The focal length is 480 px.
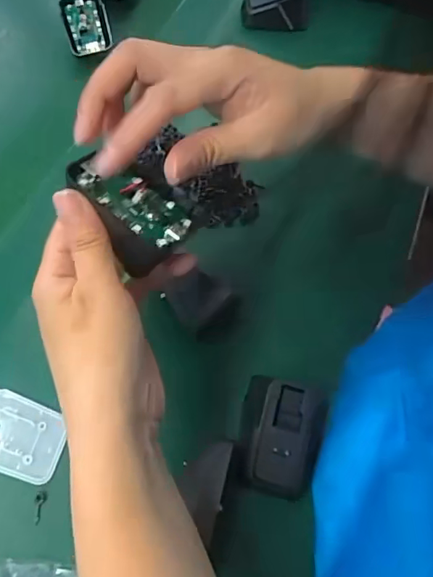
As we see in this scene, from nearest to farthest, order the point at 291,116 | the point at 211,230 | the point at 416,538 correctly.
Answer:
the point at 416,538
the point at 291,116
the point at 211,230

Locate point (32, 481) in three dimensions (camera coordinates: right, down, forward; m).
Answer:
(-0.118, 0.119, 0.309)

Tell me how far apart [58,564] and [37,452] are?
2.43 inches

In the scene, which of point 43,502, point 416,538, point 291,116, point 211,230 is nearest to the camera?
point 416,538

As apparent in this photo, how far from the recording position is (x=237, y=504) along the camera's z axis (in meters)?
0.311

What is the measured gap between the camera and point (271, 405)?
1.044ft

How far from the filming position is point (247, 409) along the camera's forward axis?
347 millimetres

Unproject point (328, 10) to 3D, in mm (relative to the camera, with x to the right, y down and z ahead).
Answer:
(121, -306, 503)

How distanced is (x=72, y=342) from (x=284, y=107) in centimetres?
15.1

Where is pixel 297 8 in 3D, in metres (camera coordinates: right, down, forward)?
(0.086, -0.301, 0.486)

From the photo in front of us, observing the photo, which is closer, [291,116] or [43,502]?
[291,116]

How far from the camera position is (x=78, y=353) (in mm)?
209

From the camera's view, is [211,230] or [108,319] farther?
[211,230]

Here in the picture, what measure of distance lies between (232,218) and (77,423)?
0.239 meters

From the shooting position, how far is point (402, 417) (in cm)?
23.8

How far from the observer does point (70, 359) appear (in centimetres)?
20.9

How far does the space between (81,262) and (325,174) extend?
0.243 meters

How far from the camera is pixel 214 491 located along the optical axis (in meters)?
0.290

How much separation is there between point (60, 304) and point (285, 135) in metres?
0.137

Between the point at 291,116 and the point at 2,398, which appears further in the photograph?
the point at 2,398

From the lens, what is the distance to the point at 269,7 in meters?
0.478

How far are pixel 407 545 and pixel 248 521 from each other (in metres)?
0.115

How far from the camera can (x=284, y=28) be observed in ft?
1.640
